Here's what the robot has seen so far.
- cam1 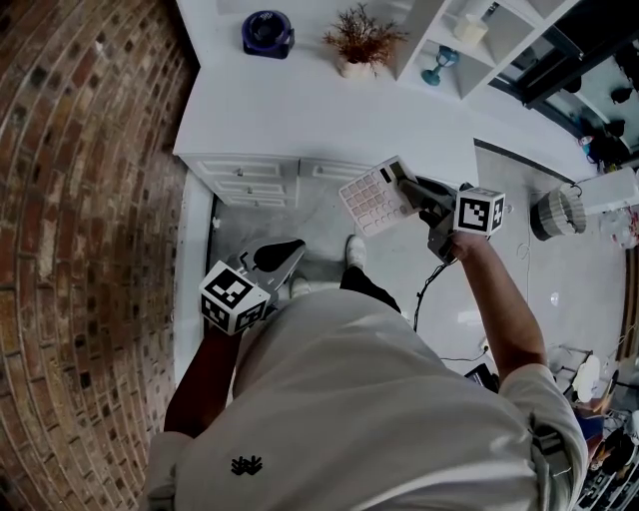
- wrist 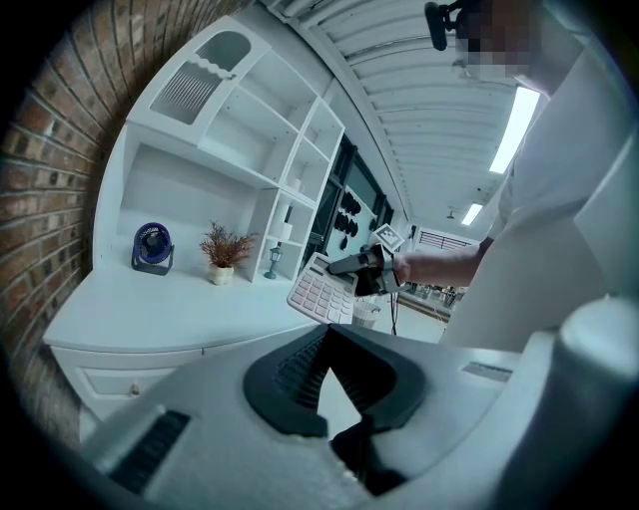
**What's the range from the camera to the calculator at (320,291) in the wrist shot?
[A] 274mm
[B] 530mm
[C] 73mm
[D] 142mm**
A

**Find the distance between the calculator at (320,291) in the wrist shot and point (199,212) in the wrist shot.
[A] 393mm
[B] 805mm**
B

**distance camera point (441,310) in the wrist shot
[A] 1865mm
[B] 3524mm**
B

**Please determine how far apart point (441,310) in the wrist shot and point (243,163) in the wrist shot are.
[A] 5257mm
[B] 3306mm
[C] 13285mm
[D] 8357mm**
A

